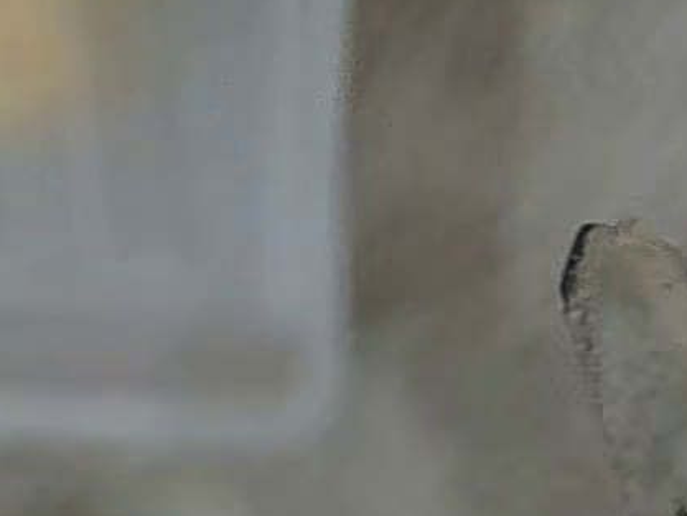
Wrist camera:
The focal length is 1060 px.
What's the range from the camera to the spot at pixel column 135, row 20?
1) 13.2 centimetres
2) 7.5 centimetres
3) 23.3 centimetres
3)
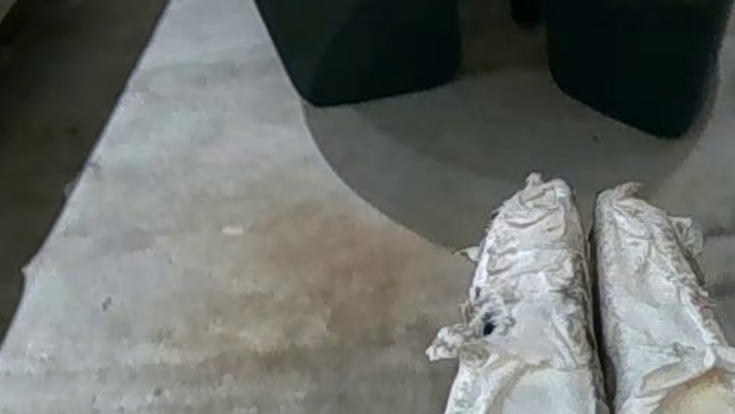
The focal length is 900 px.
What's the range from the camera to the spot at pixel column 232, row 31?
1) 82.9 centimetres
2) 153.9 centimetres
2)
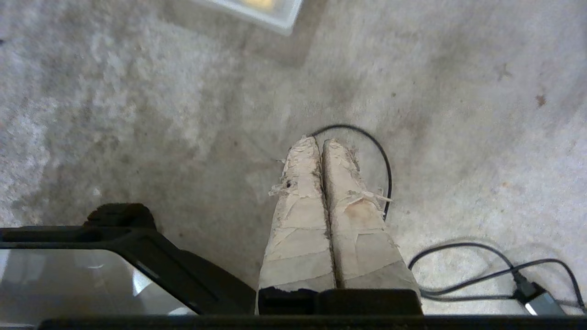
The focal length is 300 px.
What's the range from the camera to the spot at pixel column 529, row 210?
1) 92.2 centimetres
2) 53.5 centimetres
2)
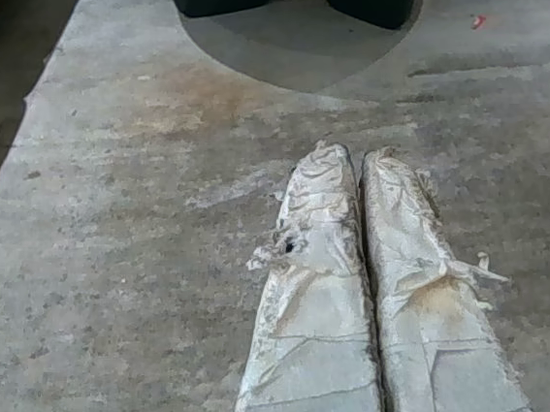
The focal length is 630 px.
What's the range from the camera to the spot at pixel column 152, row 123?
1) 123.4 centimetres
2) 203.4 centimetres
1)
